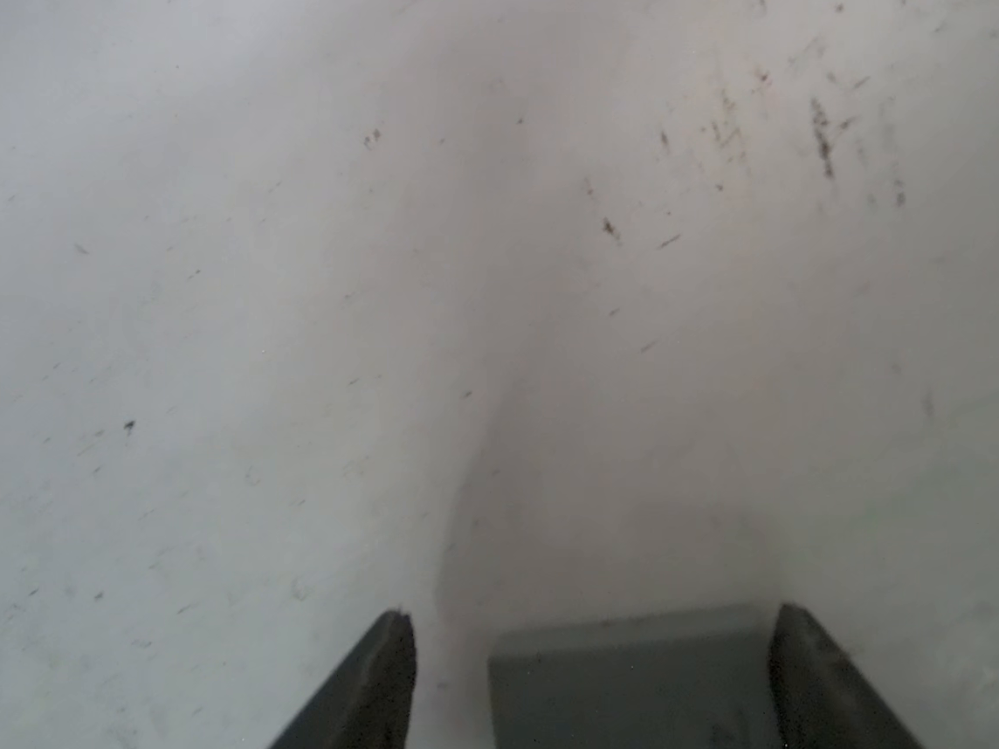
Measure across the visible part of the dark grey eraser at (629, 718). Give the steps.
Real size ≈ 4.5 cm
Edge pixels: (494, 733), (773, 703)
Size in pixels = √((773 − 494)² + (733 − 703)²) = 281 px
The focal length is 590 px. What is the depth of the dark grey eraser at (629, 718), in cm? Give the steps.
Distance from the camera = focal length × real size / size in pixels = 590 × 4.5 / 281 = 9.4 cm
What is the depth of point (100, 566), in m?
0.112
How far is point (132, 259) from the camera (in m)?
0.120
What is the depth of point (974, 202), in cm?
9.8
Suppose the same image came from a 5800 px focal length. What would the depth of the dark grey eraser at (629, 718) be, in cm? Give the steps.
Distance from the camera = focal length × real size / size in pixels = 5800 × 4.5 / 281 = 92.9 cm
